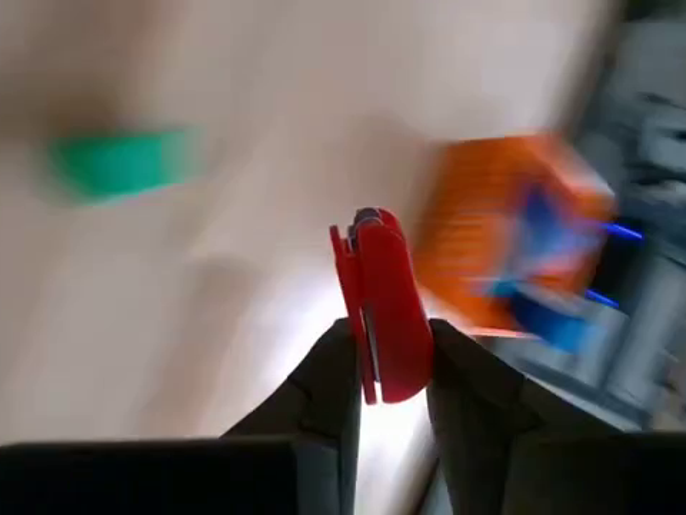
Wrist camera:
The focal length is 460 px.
Query: Less than 5.4 inches from the camera: is that where the small red stapler seen at (383, 303) is? Write 1 for yes and 0 for no.
Result: 1
Query: What's the depth of the blurred orange bin seen at (519, 249) in this frame? A rough figure will do. Tell me briefly.
Result: It's roughly 10 inches from the lens.
Query: Between the green block seen at (119, 159) and pixel (242, 155), which is nearer the lens? Tell me briefly.
Result: The green block seen at (119, 159) is closest.
Query: How far away does pixel (679, 73) sit from the point where this was shot? A rough figure will do. Tell me briefly.
Result: I'd estimate 129 inches.
Query: How far away from the viewer does pixel (448, 195) sit? A rough figure will do. Tell me briefly.
Result: Maybe 11 inches.
